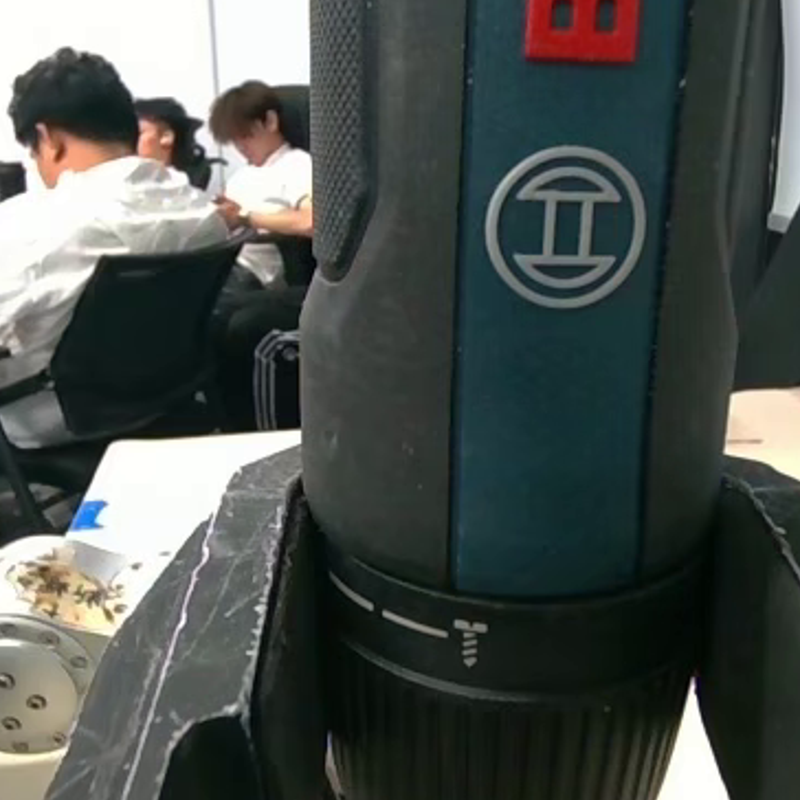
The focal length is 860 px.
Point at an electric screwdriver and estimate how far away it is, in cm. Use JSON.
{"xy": [532, 16], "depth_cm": 5.8}
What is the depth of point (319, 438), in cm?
7.1
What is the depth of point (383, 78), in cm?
6.2
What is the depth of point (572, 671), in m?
0.07
